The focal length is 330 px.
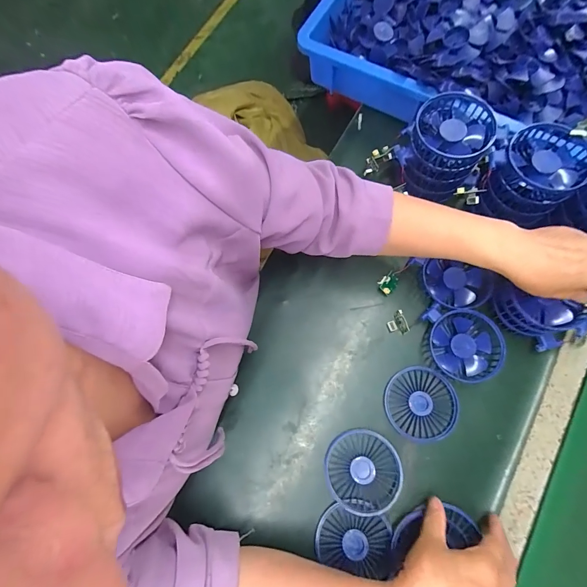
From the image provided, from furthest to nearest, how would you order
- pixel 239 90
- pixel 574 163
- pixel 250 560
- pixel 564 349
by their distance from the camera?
pixel 239 90
pixel 564 349
pixel 574 163
pixel 250 560

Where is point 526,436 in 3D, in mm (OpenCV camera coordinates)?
(280, 172, 397)

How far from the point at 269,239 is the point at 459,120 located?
0.905 feet

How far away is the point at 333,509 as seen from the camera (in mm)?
389

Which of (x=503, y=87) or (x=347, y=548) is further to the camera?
(x=503, y=87)

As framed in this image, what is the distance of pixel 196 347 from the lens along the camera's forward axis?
10.73 inches

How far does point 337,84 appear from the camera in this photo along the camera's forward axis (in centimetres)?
52.1

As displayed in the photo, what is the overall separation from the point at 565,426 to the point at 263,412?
1.206 ft

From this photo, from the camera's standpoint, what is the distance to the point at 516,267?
0.330 m

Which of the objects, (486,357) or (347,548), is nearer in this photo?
(347,548)

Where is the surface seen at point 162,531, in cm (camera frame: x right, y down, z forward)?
(-14.0, 25.4, 35.2)

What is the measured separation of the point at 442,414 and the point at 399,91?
0.439 meters

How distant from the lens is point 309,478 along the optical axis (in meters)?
0.403

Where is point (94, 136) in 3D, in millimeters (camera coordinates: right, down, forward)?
(-106, -84, 177)

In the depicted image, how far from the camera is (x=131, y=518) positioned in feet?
0.831

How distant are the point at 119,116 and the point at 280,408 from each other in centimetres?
35.8

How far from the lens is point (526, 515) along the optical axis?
37.6 cm

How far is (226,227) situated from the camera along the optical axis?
0.263 metres

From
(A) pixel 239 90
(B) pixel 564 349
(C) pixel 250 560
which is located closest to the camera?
(C) pixel 250 560

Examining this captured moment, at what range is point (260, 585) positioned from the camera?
31.4cm

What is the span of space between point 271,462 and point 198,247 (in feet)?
0.963

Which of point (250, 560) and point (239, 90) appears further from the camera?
point (239, 90)

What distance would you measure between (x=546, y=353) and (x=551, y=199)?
0.192 metres
